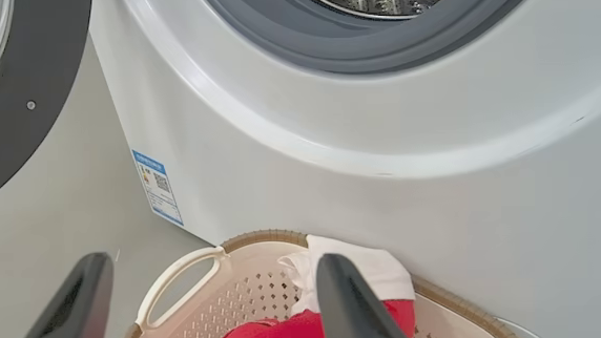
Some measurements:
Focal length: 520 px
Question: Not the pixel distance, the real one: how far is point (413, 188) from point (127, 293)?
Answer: roughly 420 millimeters

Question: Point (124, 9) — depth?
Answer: It's roughly 506 millimeters from the lens.

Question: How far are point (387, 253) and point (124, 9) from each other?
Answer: roughly 345 millimeters

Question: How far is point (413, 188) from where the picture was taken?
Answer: I'd say 408 millimeters.

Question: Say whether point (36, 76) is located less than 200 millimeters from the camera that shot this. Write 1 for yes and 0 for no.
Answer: 0

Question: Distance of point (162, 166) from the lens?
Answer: Roughly 643 millimeters.

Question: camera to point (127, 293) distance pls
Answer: 650 millimeters or so.

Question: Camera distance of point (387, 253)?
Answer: I'd estimate 449 millimeters.

